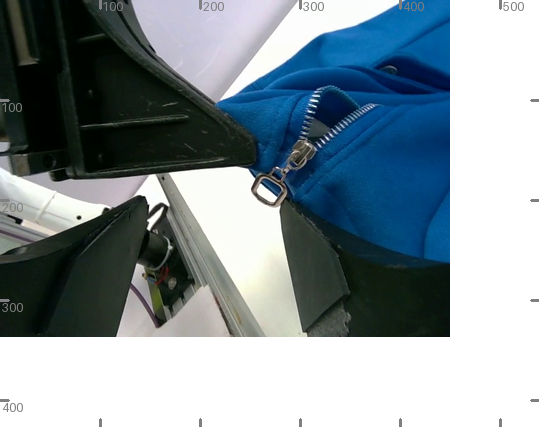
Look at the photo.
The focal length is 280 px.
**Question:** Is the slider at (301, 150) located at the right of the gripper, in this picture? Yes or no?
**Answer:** yes

